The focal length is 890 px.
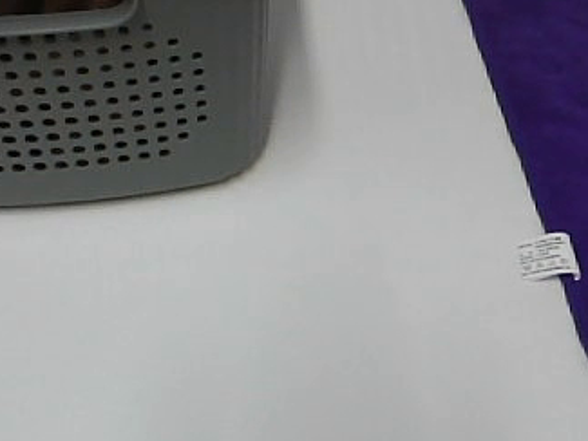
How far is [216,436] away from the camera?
0.393m

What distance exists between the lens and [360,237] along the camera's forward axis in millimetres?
465

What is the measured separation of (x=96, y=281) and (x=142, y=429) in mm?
85

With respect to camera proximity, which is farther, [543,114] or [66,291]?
[543,114]

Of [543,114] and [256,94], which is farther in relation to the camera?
[543,114]

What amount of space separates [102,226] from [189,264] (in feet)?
0.172

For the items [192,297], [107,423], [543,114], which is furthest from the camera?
[543,114]

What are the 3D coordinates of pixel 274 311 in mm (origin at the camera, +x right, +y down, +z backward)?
(-10, 45, -435)

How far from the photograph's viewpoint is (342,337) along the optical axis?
42.7 cm

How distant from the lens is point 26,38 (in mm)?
378

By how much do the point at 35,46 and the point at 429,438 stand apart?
240mm

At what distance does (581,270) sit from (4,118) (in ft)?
0.954

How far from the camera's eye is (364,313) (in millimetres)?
435

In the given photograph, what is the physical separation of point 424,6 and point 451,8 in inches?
0.70

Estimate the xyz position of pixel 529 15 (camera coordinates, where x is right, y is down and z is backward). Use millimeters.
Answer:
(152, -133, -582)

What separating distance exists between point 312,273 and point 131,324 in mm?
93

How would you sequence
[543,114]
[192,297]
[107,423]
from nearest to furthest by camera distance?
[107,423], [192,297], [543,114]

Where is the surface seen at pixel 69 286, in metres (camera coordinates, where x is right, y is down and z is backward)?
(-0.111, 0.033, -0.442)

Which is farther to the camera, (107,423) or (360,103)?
(360,103)

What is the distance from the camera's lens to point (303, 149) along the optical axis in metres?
0.505

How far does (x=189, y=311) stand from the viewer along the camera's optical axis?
43.3 centimetres

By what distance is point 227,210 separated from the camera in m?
0.475

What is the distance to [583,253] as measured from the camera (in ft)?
1.515
